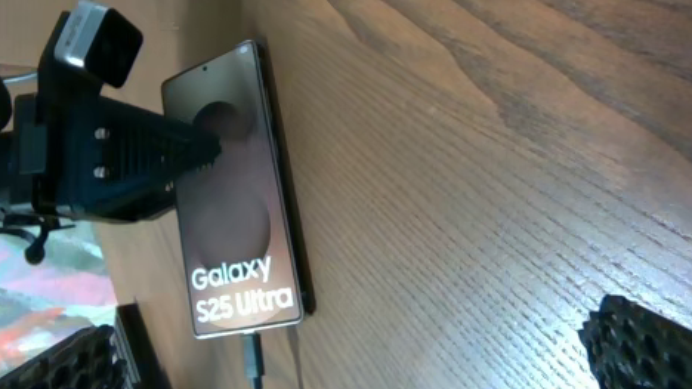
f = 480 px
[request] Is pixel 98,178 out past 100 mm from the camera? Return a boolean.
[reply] true
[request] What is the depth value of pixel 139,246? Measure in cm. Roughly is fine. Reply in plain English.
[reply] The distance from the camera to pixel 139,246 is 51 cm.
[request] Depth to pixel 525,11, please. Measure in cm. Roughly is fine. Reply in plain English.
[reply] Pixel 525,11 lies at roughly 15 cm from the camera.
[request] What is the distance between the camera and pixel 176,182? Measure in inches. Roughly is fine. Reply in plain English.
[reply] Along the camera's viewing axis, pixel 176,182 is 12 in out.
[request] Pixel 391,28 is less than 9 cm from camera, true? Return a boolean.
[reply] false
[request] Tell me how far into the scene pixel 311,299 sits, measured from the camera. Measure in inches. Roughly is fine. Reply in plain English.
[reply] Looking through the camera, pixel 311,299 is about 10 in away.
